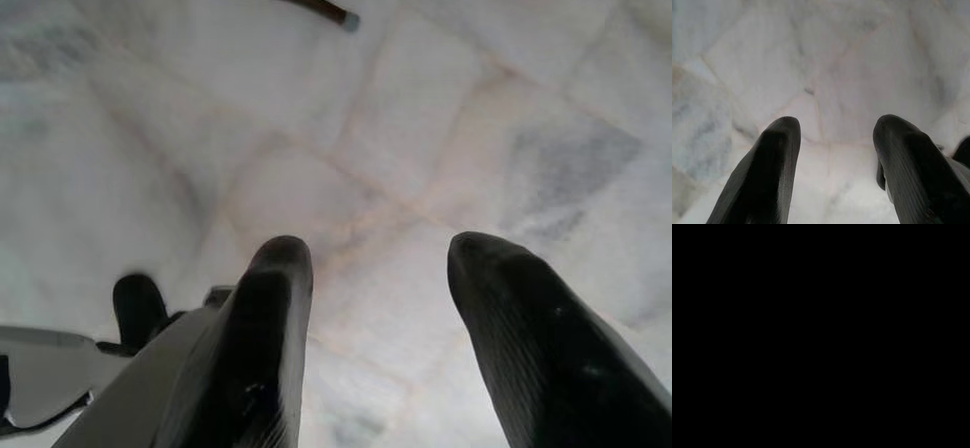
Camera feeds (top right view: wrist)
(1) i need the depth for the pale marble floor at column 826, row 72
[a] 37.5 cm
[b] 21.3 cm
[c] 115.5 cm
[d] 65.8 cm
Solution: [d]
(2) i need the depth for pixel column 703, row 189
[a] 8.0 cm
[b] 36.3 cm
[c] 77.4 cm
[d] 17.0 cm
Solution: [c]
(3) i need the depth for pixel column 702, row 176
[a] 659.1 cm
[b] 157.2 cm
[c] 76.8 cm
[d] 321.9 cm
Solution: [c]
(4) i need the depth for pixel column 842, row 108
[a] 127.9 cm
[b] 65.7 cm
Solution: [b]
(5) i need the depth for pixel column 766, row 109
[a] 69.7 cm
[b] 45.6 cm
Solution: [a]
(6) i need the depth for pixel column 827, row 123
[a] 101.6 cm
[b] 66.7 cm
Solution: [b]
